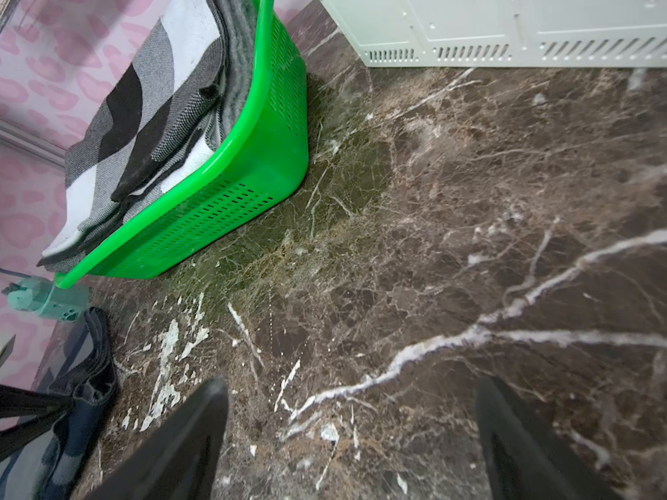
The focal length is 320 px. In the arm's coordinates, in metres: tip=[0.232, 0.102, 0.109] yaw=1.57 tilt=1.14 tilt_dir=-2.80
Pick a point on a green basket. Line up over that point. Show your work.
Green basket: pixel (253, 172)
Spot straight below the gripper: (466, 414)
Gap right in the image ≈ -0.125 m
Gap up in the image ≈ 0.165 m
Image right, in the arm's axes = (cos(yaw), sin(yaw)) = (cos(1.57), sin(1.57)) = (0.001, 1.000)
Image up, in the arm's axes = (-sin(yaw), cos(yaw)) = (-1.000, 0.001)
Move = gap right * image right + gap up * image up = -0.125 * (0.001, 1.000) + 0.165 * (-1.000, 0.001) = (-0.165, -0.125) m
Target = tip + move = (0.232, 0.102) + (-0.165, -0.125) = (0.067, -0.023) m
Distance to move = sqrt((-0.165)^2 + (-0.125)^2) = 0.207 m
Already lined up (within 0.02 m)? 0.207 >= 0.02, so no
